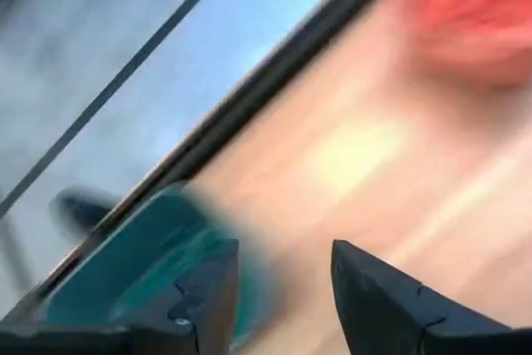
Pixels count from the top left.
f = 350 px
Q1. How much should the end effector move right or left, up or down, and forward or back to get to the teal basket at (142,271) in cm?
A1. left by 9.5, then down by 8.4, then forward by 12.4

